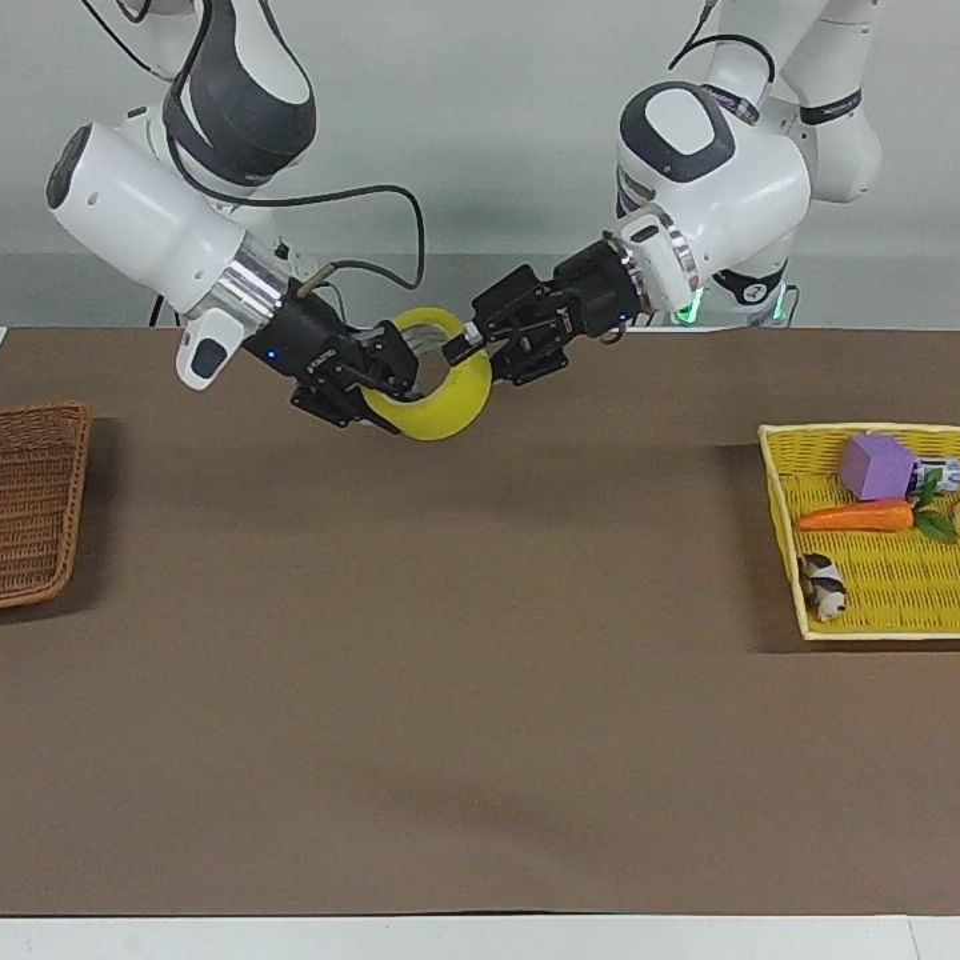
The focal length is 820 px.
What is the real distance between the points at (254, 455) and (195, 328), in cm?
48.9
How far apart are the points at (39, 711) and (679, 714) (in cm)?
69.8
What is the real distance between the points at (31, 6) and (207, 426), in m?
0.922
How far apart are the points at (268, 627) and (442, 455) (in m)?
0.321
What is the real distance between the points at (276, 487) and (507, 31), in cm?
98.8
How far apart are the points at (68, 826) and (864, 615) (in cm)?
89.5
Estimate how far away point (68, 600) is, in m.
0.963
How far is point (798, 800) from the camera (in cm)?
84.5
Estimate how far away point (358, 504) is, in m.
1.057
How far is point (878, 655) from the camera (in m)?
0.940
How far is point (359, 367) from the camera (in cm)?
71.7
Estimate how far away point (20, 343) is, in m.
1.216
